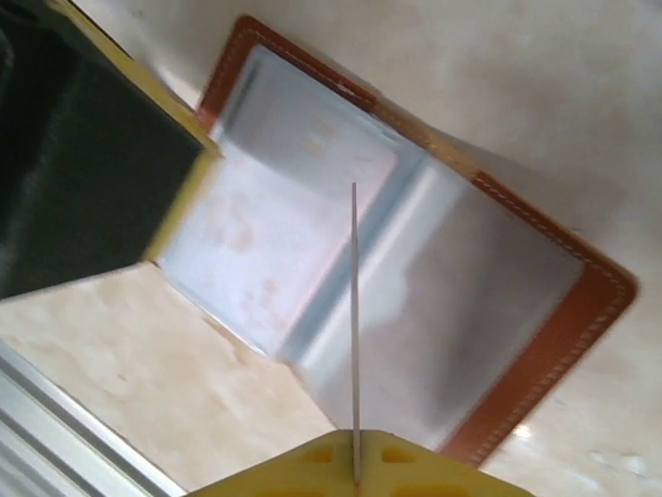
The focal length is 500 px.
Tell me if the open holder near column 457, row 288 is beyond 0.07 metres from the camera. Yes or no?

yes

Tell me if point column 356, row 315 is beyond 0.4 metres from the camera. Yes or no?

no

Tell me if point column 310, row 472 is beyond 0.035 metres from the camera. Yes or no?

yes

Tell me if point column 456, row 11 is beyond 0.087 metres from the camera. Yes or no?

yes

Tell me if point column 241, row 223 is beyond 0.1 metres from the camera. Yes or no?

yes

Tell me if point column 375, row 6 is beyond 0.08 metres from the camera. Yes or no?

yes

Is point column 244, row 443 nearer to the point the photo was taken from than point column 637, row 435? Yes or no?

no

